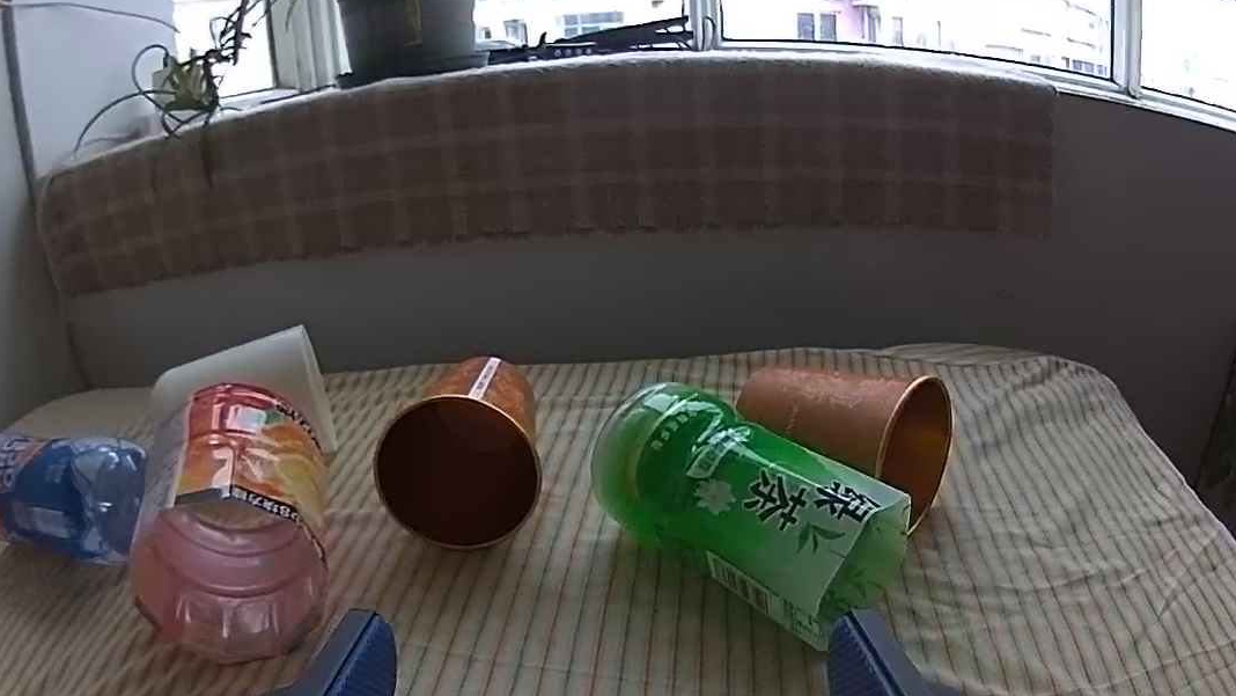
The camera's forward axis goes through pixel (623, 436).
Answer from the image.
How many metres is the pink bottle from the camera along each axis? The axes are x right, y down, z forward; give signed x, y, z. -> (-0.131, 0.032, 0.220)
